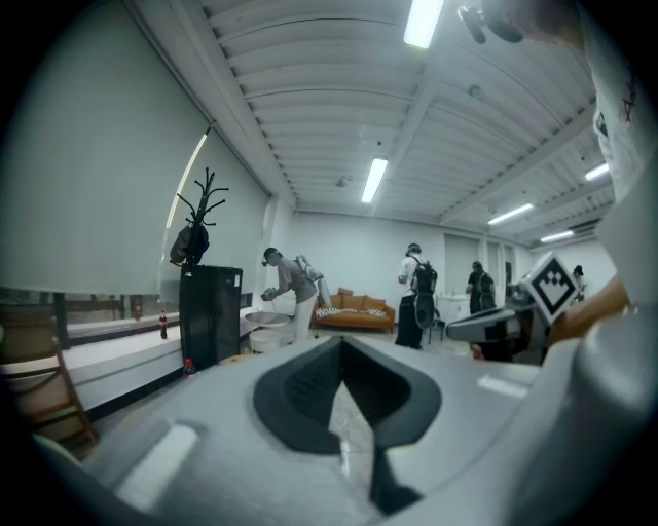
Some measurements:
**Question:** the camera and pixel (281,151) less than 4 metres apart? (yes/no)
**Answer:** yes

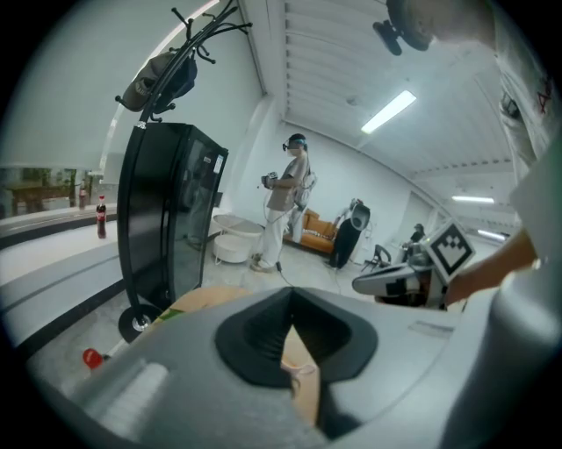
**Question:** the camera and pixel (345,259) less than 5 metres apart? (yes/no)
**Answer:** yes

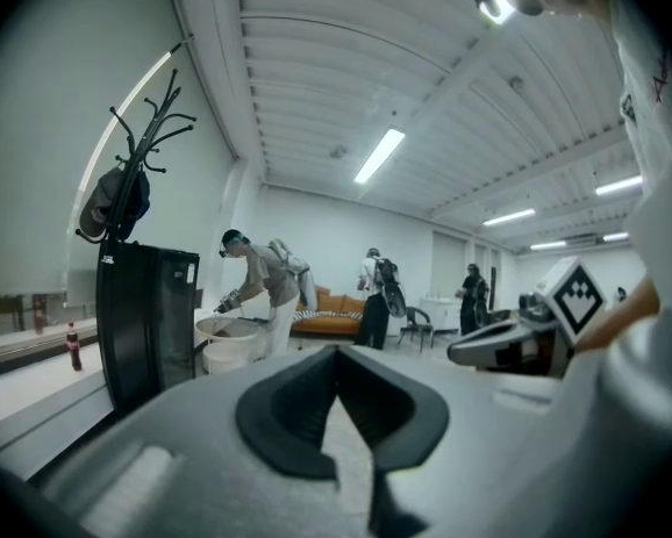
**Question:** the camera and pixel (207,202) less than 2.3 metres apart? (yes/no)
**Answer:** yes

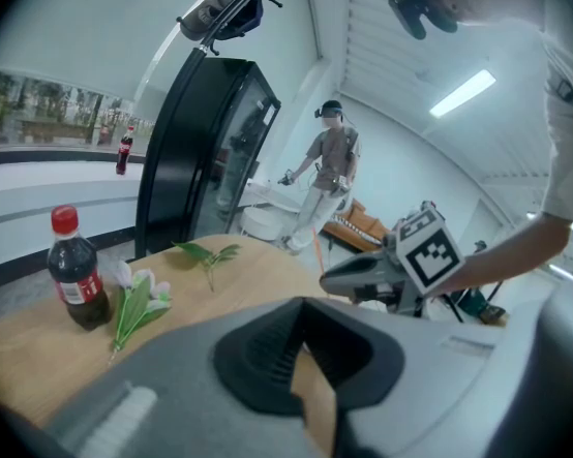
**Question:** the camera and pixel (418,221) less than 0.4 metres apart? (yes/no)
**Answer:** yes

